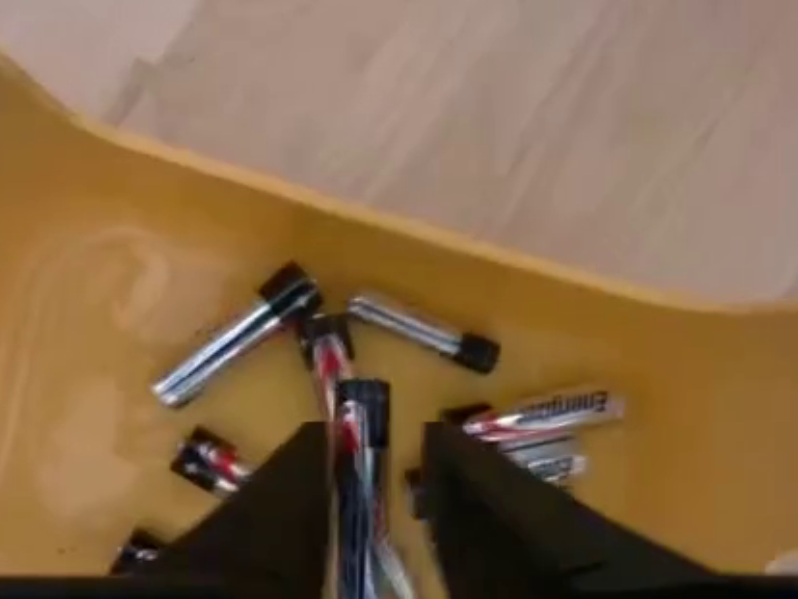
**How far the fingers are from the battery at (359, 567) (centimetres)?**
1.9

